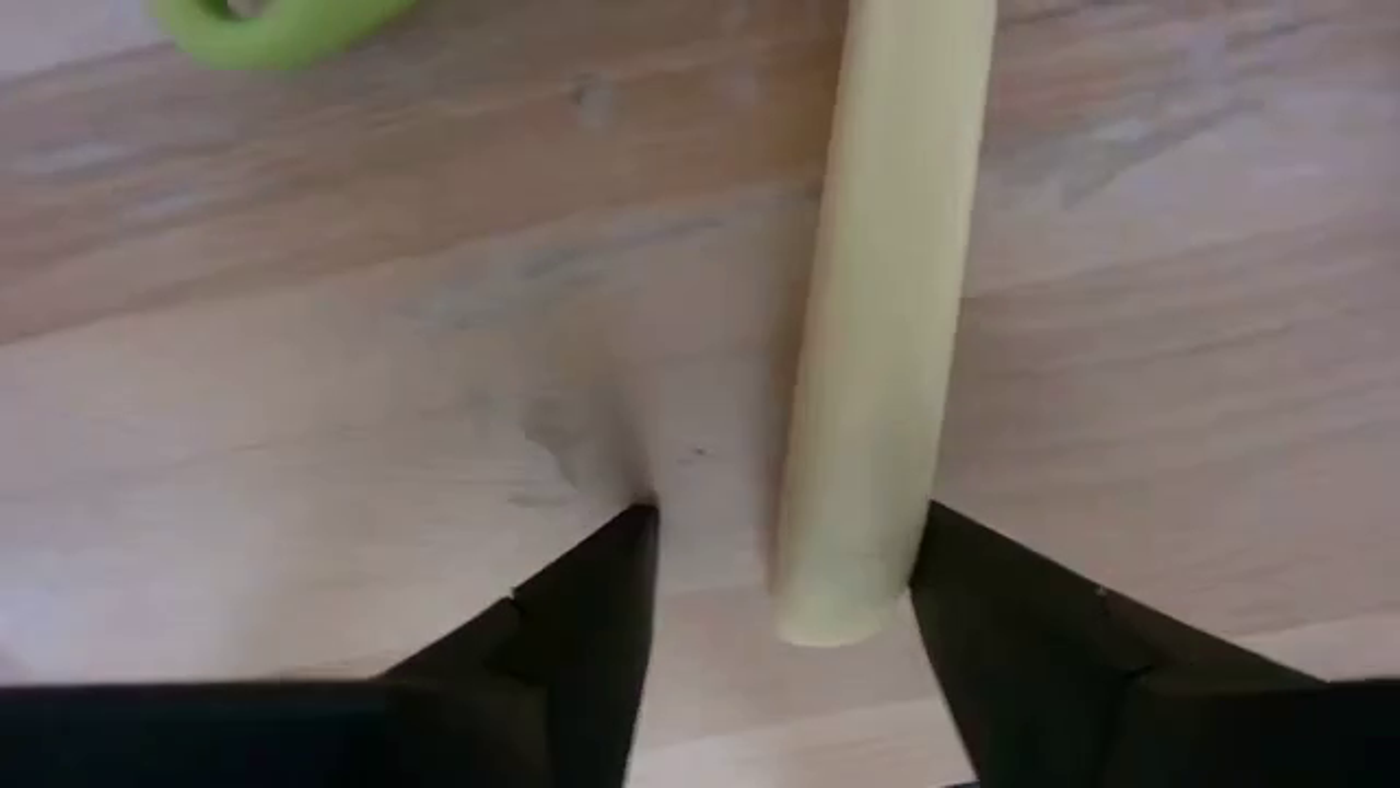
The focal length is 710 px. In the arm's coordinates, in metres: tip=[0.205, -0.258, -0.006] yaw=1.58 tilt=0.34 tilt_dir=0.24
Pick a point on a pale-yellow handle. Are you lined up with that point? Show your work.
Pale-yellow handle: pixel (878, 329)
Where the gripper would land: (771, 525)
Error right in the image ≈ 0.010 m
Error up in the image ≈ 0.037 m
Image right, in the arm's axes = (cos(yaw), sin(yaw)) = (cos(1.58), sin(1.58)) = (-0.009, 1.000)
Image up, in the arm's axes = (-sin(yaw), cos(yaw)) = (-1.000, -0.009)
Move = error right × image right + error up × image up = 0.010 × (-0.009, 1.000) + 0.037 × (-1.000, -0.009) = (-0.037, 0.010) m
Goal = tip + move = (0.205, -0.258) + (-0.037, 0.010) = (0.168, -0.248) m
Distance to move = √((-0.037)² + 0.010²) = 0.038 m
Lined up (within 0.02 m)? 0.038 ≥ 0.02, so no
